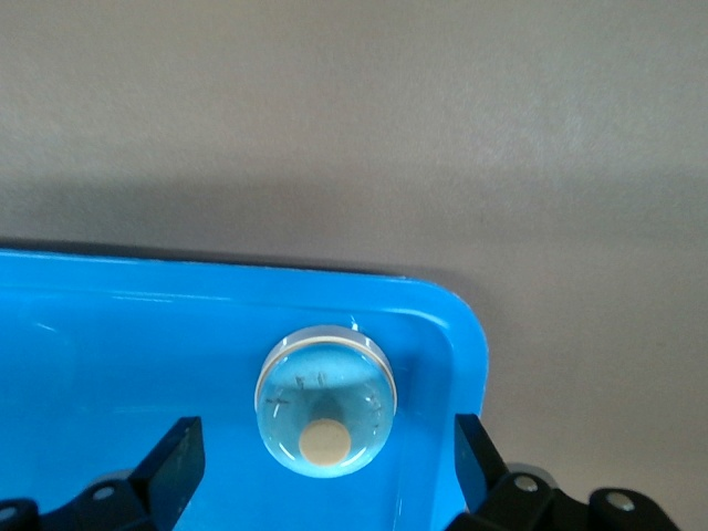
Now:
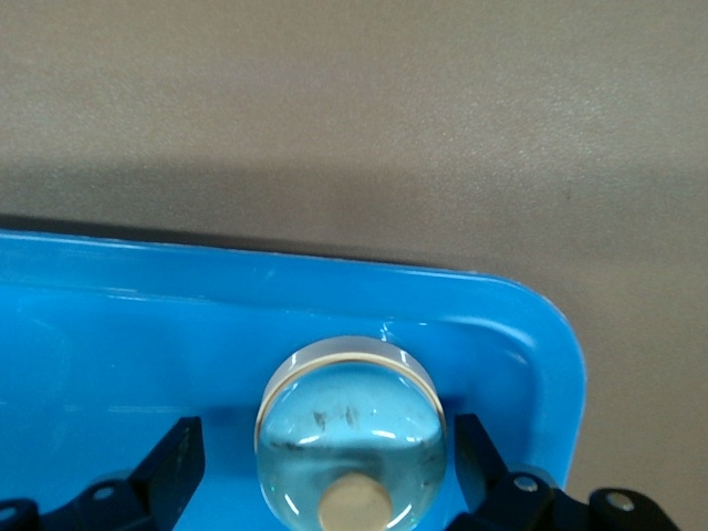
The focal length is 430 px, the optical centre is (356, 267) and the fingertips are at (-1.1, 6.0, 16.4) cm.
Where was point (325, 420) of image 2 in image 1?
[303, 382]
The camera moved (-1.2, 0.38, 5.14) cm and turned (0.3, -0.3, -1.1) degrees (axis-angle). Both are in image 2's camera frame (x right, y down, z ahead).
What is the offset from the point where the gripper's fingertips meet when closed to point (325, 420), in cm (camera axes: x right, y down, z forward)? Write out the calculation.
Same point in image 1: (303, 382)
Lens distortion: small
With the camera's turn undone = (303, 382) rotated by (-0.3, 0.3, 1.1) degrees = (303, 383)
Parallax in y = 383 - 420 = -37 px
Pixels from centre = 383 - 267 = 116 px
Depth = (focal length × move down - pixels from centre × move ahead) / parallax = (430 × 0.38 - 116 × 5.14) / (-37) = (163.4 - 596.24) / (-37) = -432.84 / (-37) = 11.7 cm
Right of the camera = (x - centre x) × depth / focal length = (325 - 356) × 11.7 / 430 = -0.8 cm
Down from the camera = (y - centre y) × depth / focal length = (420 - 267) × 11.7 / 430 = 4.2 cm
From the fingertips = (right, down, depth) - fingertips = (-0.8, 4.2, 11.7) - (-1.1, 6.0, 16.4) = (0.3, -1.8, -4.7) cm
Between the fingers? no
